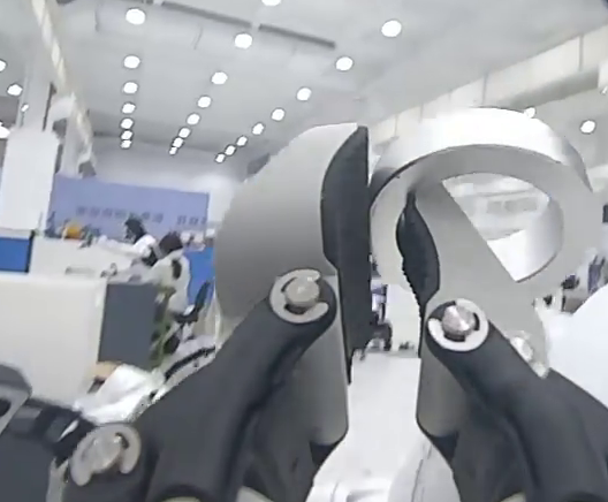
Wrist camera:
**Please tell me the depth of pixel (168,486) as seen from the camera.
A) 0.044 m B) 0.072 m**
B

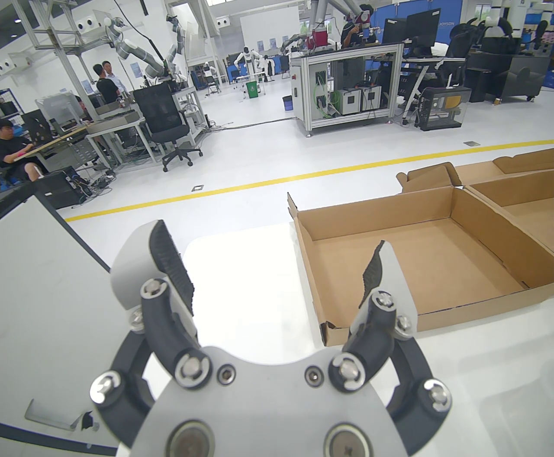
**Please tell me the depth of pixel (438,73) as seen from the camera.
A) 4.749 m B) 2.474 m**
B

